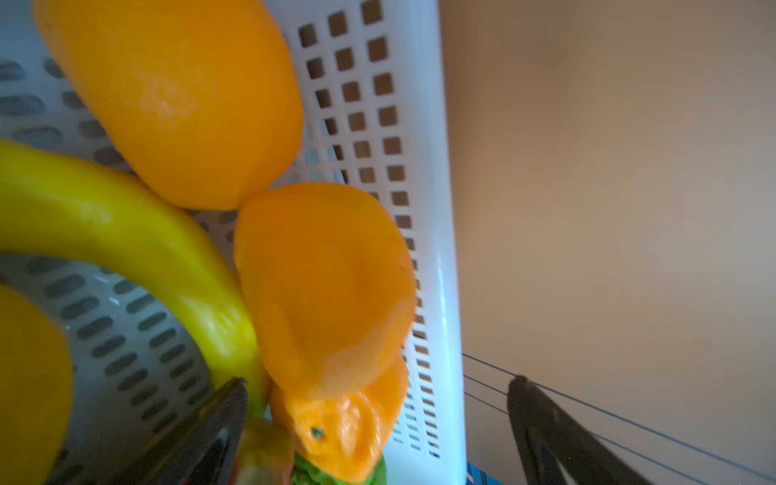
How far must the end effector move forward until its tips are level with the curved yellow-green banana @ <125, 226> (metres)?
0.018 m

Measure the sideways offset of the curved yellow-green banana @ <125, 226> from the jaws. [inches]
3.1 in to the left

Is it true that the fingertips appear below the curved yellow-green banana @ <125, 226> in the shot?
yes

